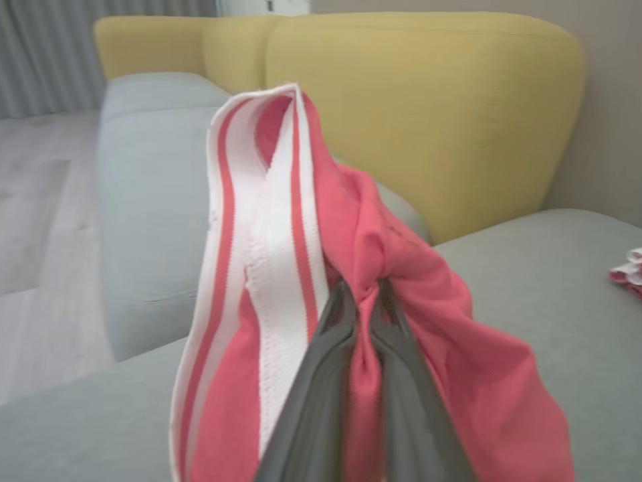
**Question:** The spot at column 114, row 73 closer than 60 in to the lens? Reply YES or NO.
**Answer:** NO.

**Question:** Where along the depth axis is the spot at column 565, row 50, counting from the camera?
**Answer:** 21.3 in.

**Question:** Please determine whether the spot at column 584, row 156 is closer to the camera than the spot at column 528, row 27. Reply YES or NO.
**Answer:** NO.

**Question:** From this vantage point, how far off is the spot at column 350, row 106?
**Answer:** 34.5 in.

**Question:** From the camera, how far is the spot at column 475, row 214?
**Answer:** 25.1 in.

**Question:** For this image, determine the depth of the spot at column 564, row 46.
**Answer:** 21.2 in.

